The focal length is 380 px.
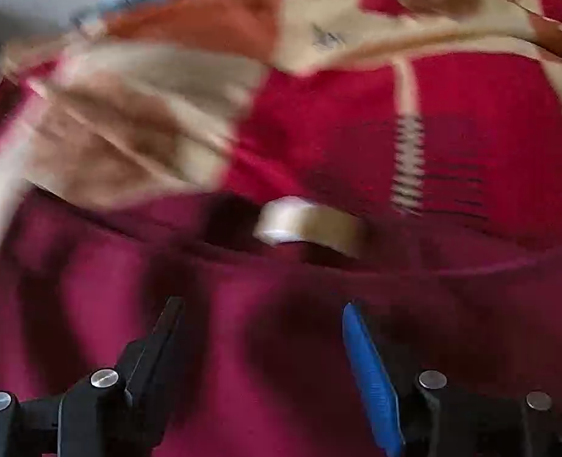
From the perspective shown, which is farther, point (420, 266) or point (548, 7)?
point (548, 7)

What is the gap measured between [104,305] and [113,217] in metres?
0.052

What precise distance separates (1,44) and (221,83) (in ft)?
5.503

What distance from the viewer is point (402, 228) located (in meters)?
0.166

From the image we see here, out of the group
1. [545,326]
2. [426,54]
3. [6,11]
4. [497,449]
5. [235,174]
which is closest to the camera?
[497,449]

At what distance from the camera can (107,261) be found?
162 millimetres

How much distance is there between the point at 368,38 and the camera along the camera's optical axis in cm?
30.0

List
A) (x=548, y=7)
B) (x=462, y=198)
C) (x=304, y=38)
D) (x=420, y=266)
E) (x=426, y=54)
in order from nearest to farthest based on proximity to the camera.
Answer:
1. (x=420, y=266)
2. (x=462, y=198)
3. (x=426, y=54)
4. (x=304, y=38)
5. (x=548, y=7)

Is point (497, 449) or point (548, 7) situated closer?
point (497, 449)

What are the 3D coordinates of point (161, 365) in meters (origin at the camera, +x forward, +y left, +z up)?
(0.083, 0.028, -0.033)

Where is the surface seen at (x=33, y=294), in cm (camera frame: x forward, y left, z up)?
(16.2, 12.7, -3.6)

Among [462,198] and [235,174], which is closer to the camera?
[462,198]

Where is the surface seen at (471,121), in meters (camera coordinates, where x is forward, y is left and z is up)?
(0.218, -0.127, 0.069)

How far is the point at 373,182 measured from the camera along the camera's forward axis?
0.218 metres

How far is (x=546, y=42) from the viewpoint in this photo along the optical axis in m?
0.253

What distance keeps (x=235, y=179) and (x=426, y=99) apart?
0.480ft

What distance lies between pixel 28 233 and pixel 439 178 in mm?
239

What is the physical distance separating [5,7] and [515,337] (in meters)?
1.842

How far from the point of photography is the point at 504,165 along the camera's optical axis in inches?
7.71

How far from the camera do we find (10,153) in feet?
0.927

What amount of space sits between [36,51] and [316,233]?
0.490 meters

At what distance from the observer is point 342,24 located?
317 millimetres

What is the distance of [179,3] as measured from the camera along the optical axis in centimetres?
36.6
